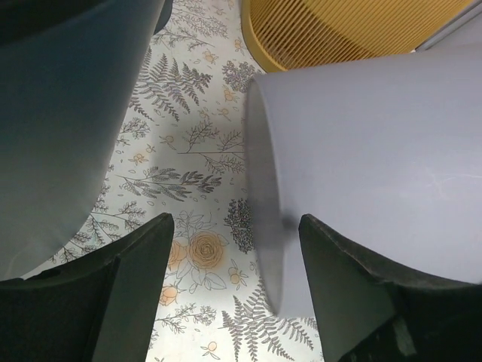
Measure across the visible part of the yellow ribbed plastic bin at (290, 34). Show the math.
Actual size ≈ 25.3 cm
Opposite edges: (243, 35), (430, 35)
Size in the image = 430 − 243 = 187 px
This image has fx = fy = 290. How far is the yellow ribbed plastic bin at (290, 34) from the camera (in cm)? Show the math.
Depth = focal length × actual size ÷ size in the image = 290 × 25.3 ÷ 187 = 39.2 cm
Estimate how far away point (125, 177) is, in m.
0.286
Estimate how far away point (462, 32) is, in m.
0.699
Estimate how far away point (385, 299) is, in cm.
6.4
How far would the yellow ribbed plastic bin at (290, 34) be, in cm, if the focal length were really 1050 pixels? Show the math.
Depth = focal length × actual size ÷ size in the image = 1050 × 25.3 ÷ 187 = 142.1 cm
